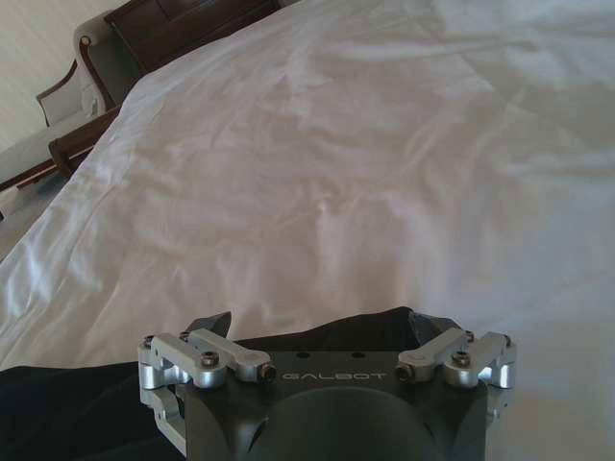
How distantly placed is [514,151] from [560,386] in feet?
0.688

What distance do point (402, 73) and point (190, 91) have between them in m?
0.637

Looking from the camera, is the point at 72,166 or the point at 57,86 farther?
the point at 57,86

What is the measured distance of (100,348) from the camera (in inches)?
15.87

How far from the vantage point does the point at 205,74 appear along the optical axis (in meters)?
1.061

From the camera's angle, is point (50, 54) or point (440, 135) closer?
point (440, 135)

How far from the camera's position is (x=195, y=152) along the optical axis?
2.260 ft

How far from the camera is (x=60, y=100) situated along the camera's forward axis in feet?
11.013

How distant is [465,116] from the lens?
434 millimetres

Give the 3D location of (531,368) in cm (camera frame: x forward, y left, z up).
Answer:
(22.0, -13.5, -7.9)

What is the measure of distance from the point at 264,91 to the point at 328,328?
59.5cm

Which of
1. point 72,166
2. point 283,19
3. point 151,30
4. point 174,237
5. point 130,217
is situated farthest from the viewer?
point 151,30

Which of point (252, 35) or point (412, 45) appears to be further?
point (252, 35)

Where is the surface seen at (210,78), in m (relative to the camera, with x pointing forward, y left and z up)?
(1.006, 0.247, 0.419)

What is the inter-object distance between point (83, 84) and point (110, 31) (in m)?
0.497

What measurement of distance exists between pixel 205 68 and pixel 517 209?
104.7 centimetres

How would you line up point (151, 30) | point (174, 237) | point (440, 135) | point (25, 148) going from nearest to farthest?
point (440, 135) → point (174, 237) → point (151, 30) → point (25, 148)

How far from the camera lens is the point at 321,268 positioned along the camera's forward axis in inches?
14.09

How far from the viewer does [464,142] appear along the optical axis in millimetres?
390

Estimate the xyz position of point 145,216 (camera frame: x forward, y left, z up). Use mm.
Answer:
(587, 246, 27)

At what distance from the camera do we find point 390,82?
0.567 m

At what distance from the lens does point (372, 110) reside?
1.757ft

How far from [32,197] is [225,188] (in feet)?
12.595
